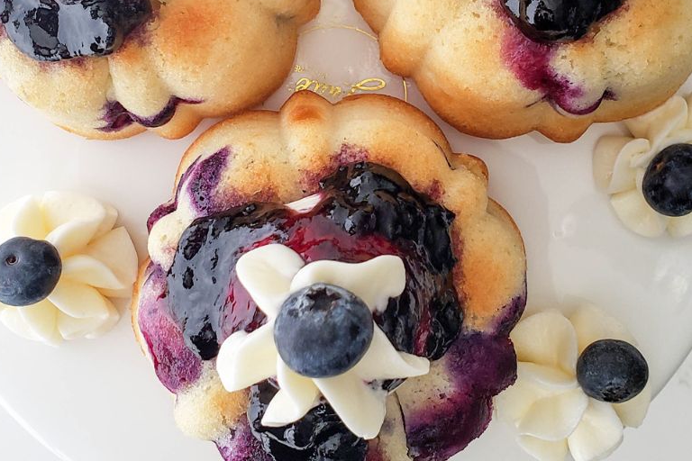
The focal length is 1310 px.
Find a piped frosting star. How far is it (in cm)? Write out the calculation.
Position in the image: (317, 337)
Edge pixels: (240, 261), (385, 402)
Apparent size = sqrt((385 - 240)**2 + (402 - 261)**2) = 202 px
Actual size ~ 4.3 cm
Depth = focal length * actual size / apparent size = 1310 * 4.3 / 202 = 27.9 cm
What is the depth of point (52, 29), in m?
0.316
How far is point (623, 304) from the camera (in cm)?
36.0
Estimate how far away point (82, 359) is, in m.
0.358
